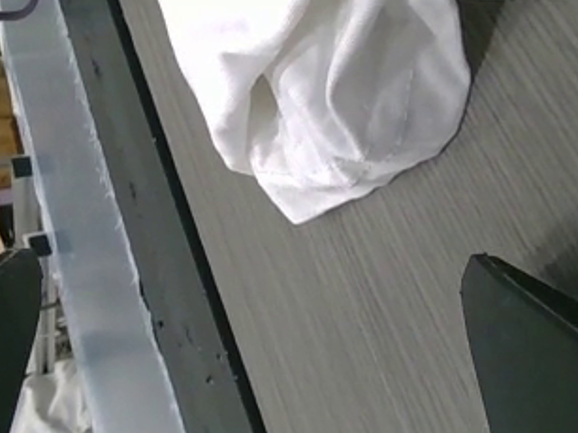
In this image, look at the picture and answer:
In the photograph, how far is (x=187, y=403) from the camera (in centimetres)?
41.7

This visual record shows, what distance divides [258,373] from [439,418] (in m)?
0.130

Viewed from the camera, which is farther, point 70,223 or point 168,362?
point 70,223

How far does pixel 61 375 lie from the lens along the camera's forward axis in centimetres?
121.6

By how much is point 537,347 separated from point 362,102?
0.225 ft

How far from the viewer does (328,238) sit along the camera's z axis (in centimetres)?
23.2

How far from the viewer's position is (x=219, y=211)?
0.319 meters

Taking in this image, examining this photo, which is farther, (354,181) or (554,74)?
(354,181)

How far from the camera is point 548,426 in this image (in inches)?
4.28

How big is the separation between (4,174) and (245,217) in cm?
389.2

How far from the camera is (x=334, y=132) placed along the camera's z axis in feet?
0.560

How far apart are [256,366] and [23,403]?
3.343ft

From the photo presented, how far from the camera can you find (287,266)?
264 millimetres

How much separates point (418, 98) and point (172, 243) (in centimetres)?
25.2

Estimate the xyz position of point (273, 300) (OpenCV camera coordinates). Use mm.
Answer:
(-6, 32, 283)

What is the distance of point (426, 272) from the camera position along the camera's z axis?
0.613 feet

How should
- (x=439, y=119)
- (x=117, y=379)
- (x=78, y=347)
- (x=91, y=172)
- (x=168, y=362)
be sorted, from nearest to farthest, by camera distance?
(x=439, y=119) < (x=168, y=362) < (x=91, y=172) < (x=117, y=379) < (x=78, y=347)

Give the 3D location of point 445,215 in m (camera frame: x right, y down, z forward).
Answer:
(0.037, 0.000, 0.175)

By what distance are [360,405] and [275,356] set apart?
0.214ft

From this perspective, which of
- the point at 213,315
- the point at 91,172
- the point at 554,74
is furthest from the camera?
the point at 91,172

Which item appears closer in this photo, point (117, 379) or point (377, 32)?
point (377, 32)

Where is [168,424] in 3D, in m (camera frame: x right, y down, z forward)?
(-0.077, 0.132, 0.472)

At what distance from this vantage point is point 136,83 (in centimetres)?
41.0
